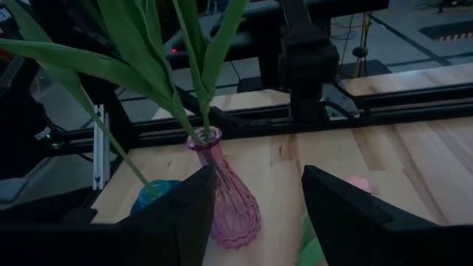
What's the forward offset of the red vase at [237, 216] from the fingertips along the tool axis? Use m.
Roughly 0.118 metres.
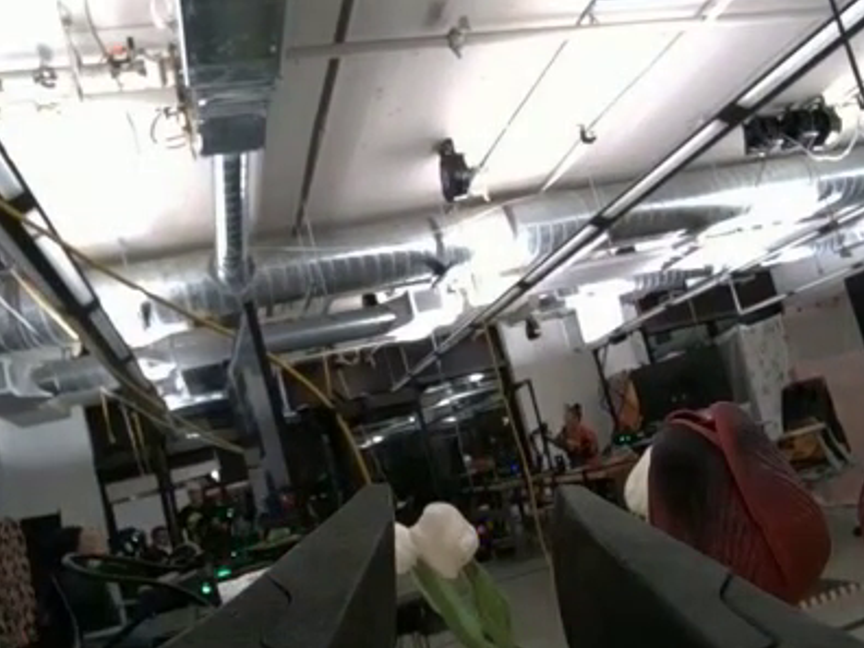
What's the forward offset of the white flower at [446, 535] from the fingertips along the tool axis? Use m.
Roughly 0.264 metres.
